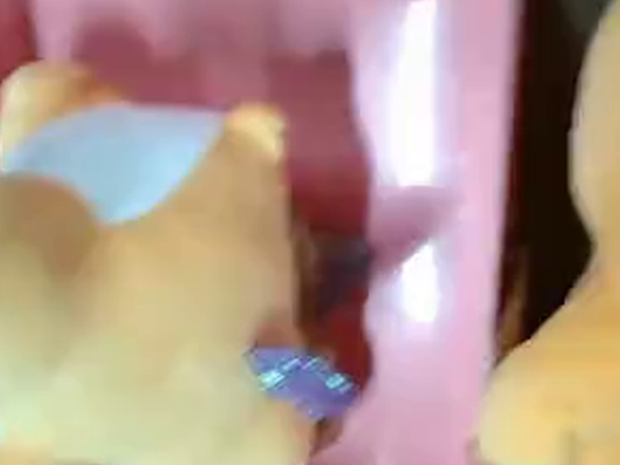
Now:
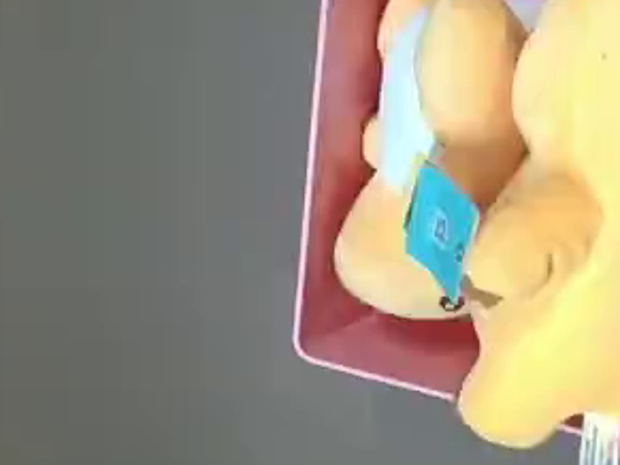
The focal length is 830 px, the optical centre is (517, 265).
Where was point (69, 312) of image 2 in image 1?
out of view
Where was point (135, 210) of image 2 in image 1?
out of view
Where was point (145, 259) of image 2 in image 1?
out of view
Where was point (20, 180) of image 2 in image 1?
out of view
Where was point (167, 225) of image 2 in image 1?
out of view
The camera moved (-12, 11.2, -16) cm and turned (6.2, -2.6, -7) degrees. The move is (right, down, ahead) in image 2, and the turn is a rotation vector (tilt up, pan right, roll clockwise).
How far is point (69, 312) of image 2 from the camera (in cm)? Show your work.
Same point in image 1: out of view, so can't triangulate
Estimated depth ≈ 69.1 cm
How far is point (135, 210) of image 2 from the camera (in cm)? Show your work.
Same point in image 1: out of view, so can't triangulate
Estimated depth ≈ 64.7 cm
